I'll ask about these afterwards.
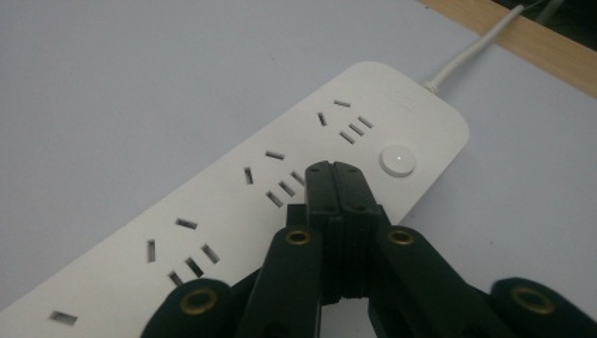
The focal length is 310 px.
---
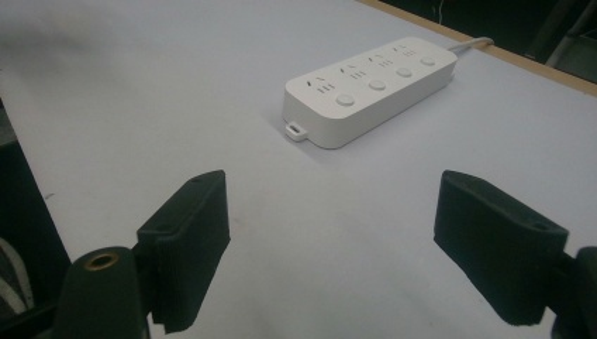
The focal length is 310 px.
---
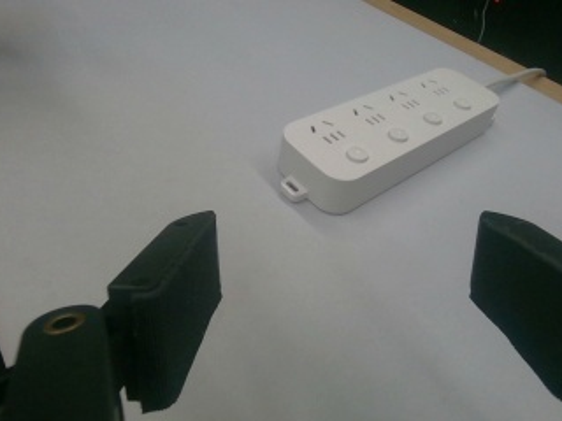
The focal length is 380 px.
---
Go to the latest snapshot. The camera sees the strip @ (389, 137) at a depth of 264 mm.
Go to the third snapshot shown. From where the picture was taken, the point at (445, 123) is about 284 mm away.
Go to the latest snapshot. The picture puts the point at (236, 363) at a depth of 181 mm.
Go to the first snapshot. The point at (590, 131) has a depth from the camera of 189 mm.
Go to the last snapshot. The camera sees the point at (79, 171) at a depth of 257 mm.
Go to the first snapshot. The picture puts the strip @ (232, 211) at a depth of 110 mm.
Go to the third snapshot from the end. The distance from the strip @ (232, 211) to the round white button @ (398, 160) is 69 mm.
